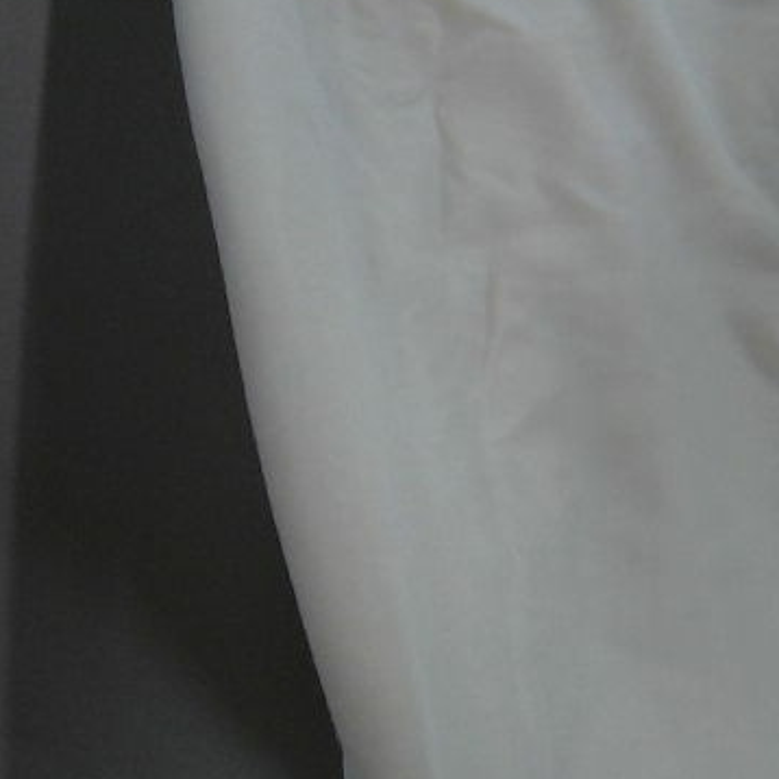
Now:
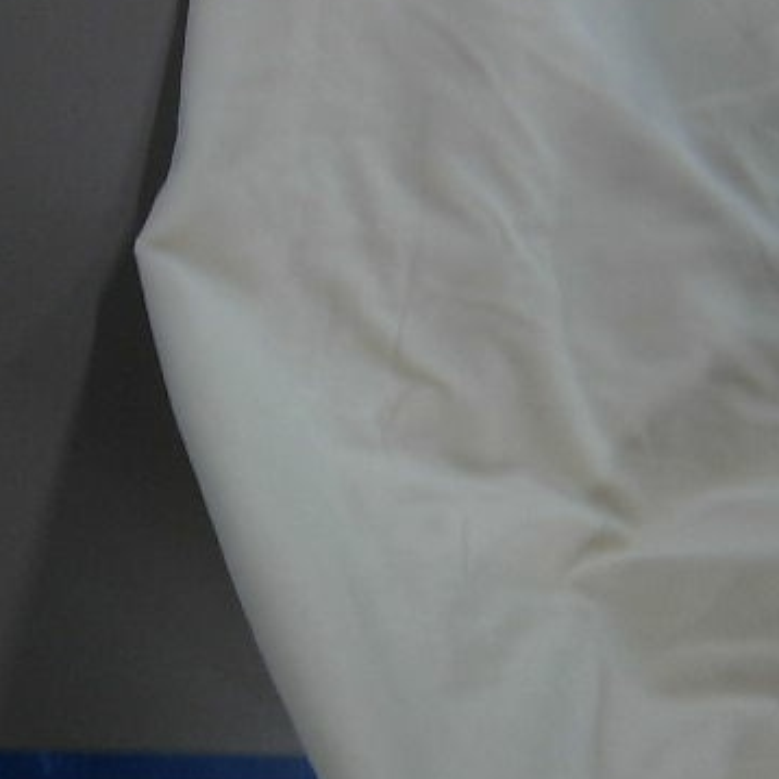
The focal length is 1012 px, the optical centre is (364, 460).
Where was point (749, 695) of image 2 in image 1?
out of view
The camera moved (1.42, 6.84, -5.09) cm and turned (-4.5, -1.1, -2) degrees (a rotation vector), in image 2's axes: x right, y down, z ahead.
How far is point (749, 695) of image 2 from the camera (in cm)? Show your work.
Same point in image 1: out of view, so can't triangulate
Depth ~ 31.9 cm
